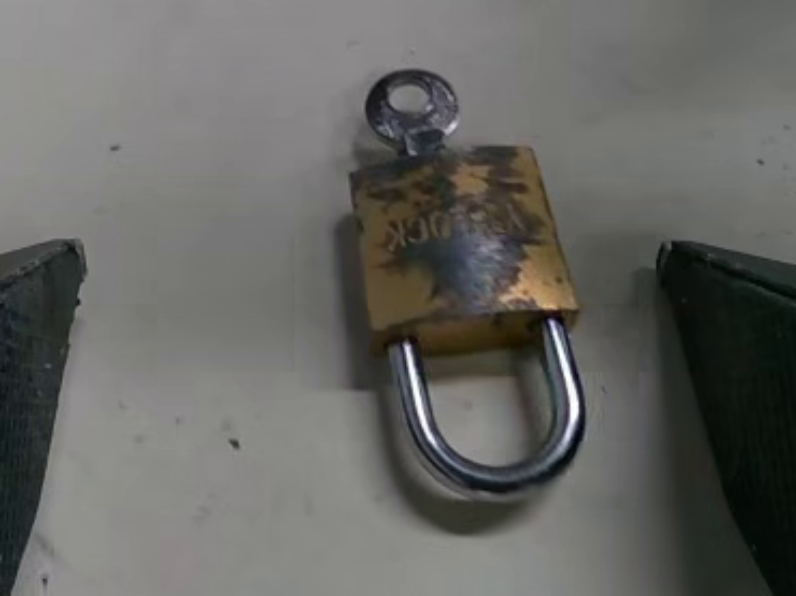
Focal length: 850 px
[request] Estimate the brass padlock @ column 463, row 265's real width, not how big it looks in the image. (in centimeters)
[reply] about 2.2 cm
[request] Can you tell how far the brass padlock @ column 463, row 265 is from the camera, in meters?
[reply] about 0.091 m
